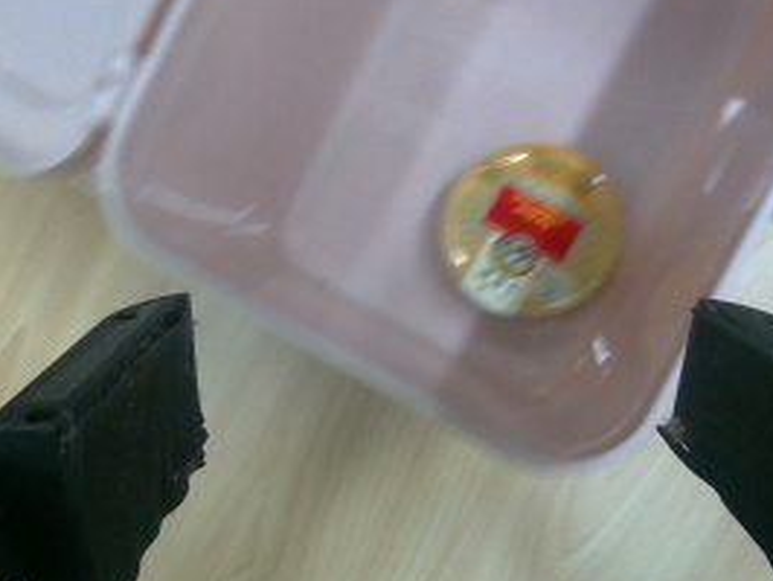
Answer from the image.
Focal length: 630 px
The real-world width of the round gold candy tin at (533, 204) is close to 7.4 centimetres.
